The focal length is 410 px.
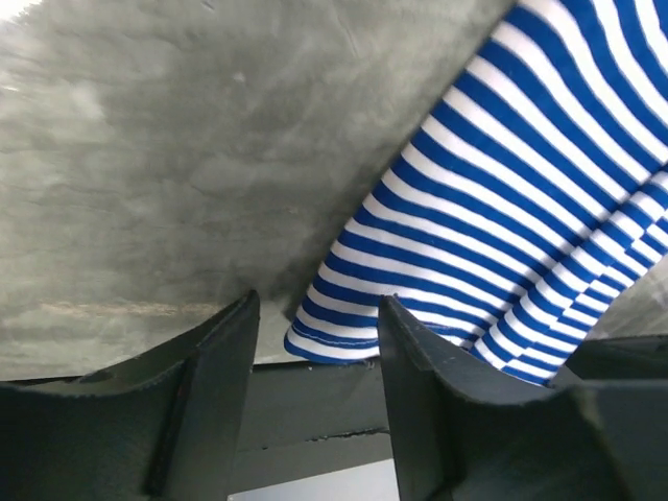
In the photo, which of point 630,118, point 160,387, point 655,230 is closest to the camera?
point 160,387

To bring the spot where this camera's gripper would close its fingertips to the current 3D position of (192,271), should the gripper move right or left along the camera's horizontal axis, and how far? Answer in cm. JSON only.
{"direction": "left", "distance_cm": 4.0}

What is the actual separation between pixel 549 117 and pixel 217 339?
0.119 metres

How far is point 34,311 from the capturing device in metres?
0.123

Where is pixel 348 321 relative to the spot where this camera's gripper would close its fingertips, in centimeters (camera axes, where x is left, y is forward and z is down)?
(-1.2, 0.7, 0.9)

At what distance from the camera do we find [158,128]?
0.100m

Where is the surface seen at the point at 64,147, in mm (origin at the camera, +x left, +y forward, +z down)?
(64, 96, -25)

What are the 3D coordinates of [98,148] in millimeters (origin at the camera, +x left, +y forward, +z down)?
(57, 98, -25)

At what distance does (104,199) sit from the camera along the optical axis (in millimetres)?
108

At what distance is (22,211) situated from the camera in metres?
0.103

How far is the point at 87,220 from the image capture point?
11.0cm

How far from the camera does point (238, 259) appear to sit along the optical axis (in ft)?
0.447

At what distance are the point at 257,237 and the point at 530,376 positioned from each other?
7.54 inches

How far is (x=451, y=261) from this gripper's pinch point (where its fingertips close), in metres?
0.055

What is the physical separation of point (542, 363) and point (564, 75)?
6.78 inches

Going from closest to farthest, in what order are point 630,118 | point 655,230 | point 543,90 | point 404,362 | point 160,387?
point 160,387
point 404,362
point 543,90
point 630,118
point 655,230

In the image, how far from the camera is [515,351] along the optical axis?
0.190 m

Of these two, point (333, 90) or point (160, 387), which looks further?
point (333, 90)

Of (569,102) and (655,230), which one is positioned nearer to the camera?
(569,102)

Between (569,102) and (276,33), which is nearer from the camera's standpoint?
(276,33)

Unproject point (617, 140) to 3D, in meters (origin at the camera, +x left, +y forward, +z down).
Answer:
(-0.103, 0.145, -0.041)

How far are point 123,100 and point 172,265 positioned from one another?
0.174ft

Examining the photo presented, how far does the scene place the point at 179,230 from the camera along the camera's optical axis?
0.397 ft

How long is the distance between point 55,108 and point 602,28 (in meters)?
0.144

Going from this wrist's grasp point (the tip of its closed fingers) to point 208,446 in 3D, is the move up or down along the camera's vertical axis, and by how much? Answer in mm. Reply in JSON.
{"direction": "down", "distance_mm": 26}

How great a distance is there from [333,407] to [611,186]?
0.545 ft

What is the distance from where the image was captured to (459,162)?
12.8 centimetres
